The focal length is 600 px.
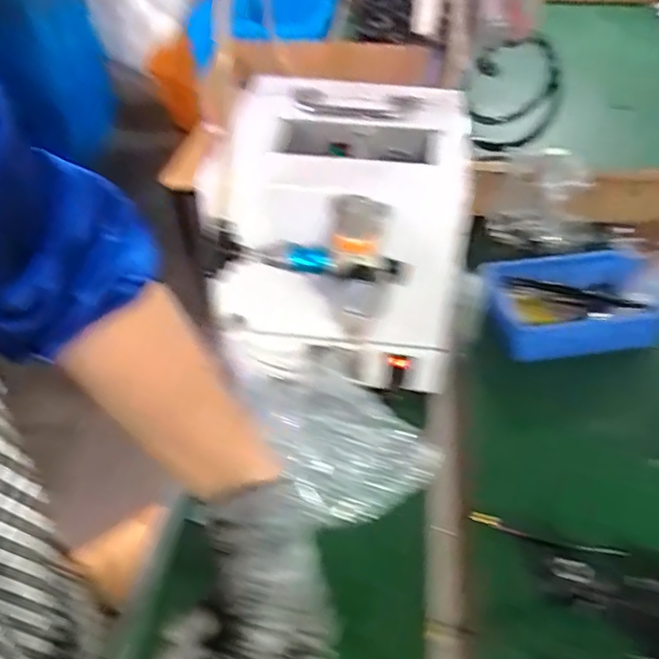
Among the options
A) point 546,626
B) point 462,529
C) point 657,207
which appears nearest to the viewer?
point 546,626

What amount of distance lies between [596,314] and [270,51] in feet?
2.621

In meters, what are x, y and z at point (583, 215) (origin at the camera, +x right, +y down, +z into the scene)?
(0.389, -0.175, 0.912)

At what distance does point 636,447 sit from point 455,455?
0.640 feet

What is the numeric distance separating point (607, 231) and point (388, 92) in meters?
0.451

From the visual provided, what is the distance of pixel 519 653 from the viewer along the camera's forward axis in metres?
0.476

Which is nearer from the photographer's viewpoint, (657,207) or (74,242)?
(74,242)

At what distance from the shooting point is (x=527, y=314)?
74.1 cm

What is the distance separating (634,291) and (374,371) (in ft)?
1.177

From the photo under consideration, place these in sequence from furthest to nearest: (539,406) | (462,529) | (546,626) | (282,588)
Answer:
(539,406)
(462,529)
(546,626)
(282,588)

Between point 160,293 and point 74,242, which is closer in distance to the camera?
point 74,242

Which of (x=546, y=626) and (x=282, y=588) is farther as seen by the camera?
(x=546, y=626)

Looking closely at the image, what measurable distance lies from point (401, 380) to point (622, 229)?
487 mm

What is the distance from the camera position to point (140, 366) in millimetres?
380

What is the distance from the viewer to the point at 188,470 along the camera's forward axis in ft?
1.199

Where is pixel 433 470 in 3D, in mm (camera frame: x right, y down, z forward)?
(106, 144, 606)

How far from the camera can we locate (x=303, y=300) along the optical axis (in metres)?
0.618

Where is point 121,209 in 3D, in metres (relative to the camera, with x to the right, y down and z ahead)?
(-0.134, -0.077, 0.397)

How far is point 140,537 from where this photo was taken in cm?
86.0

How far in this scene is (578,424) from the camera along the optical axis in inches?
25.55

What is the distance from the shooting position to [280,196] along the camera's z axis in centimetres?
53.9

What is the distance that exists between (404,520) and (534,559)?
0.123m

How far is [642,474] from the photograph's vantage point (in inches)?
23.72
